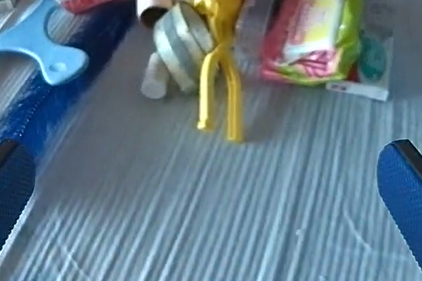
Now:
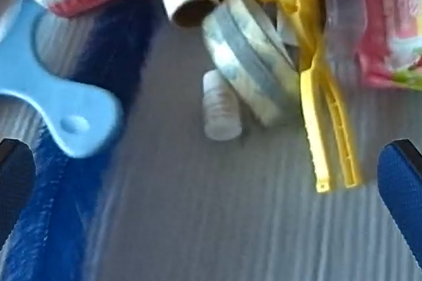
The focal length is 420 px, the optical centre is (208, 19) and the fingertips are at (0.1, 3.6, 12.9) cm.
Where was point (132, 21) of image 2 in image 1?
[116, 19]
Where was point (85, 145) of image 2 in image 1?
[62, 77]
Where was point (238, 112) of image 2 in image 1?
[166, 80]
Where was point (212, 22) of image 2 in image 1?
[160, 21]
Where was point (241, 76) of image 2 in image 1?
[169, 55]
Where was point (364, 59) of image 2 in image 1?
[265, 60]
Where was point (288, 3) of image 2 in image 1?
[210, 12]
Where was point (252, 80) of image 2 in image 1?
[176, 58]
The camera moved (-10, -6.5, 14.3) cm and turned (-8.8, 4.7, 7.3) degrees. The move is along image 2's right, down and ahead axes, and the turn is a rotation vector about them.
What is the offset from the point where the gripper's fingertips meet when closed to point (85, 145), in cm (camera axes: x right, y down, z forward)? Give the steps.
In image 1: (62, 77)
Lens distortion: significant, but it mostly cancels in the depth
Without the rotation = (62, 77) rotated by (8.8, -4.7, -7.3) degrees = (29, 34)
Shift in y = 34 - 145 = -111 px
Pixels from centre = 34 - 19 = 15 px
Depth = (focal length · move down - pixels from centre · move ahead) / shift = (420 · (-6.5) - 15 · 14.3) / (-111) = (-2730 - 214.5) / (-111) = -2944.5 / (-111) = 26.5 cm
Right of the camera ≈ -8.3 cm
Down from the camera ≈ 8.5 cm
Offset = (right, down, depth) - fingertips = (-8.3, 8.5, 26.5) - (0.1, 3.6, 12.9) = (-8.4, 4.9, 13.6) cm
Between the fingers? no
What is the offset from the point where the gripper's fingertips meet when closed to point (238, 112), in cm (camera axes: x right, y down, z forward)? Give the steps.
In image 1: (166, 80)
Lens distortion: small
Without the rotation = (166, 80) rotated by (8.8, -4.7, -7.3) degrees = (136, 23)
Shift in x = 136 - 238 = -102 px
Pixels from centre = 136 - 208 = -72 px
Depth = (focal length · move right - pixels from centre · move ahead) / shift = (420 · (-10) - (-72) · 14.3) / (-102) = (-4200 - (-1029.6)) / (-102) = -3170.4 / (-102) = 31.1 cm
Right of the camera = (x - centre x) · depth / focal length = (238 - 208) · 31.1 / 420 = 2.2 cm
Down from the camera = (y - centre y) · depth / focal length = (112 - 19) · 31.1 / 420 = 6.9 cm
Offset = (right, down, depth) - fingertips = (2.2, 6.9, 31.1) - (0.1, 3.6, 12.9) = (2.1, 3.3, 18.2) cm
Between the fingers? no
